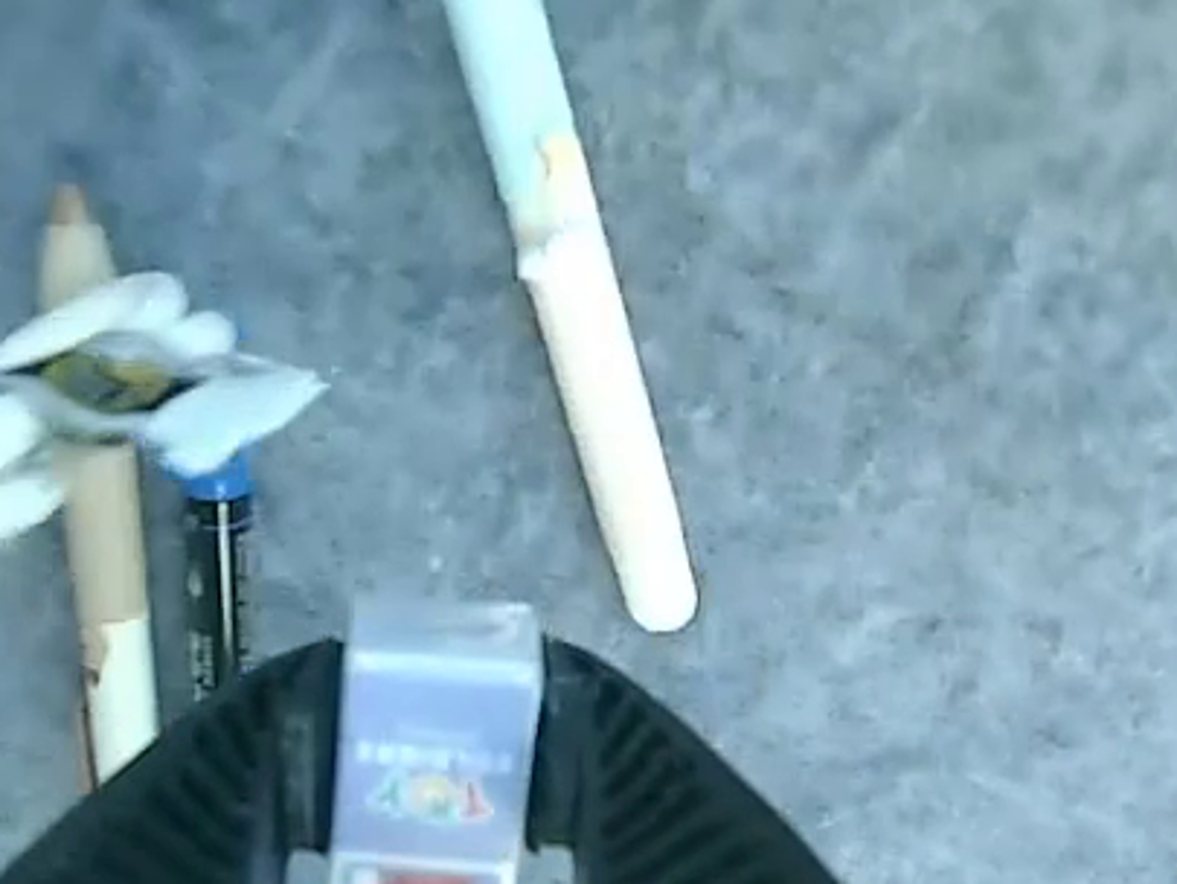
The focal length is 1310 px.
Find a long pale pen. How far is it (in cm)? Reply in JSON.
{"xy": [530, 202], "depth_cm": 17.7}
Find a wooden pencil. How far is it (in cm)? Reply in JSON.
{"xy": [97, 583], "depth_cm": 20.5}
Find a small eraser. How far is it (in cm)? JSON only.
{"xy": [411, 873], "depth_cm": 12.0}
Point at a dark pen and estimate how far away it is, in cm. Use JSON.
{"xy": [216, 583], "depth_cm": 20.6}
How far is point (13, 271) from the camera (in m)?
0.194
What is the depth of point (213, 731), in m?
0.112
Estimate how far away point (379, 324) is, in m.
0.195
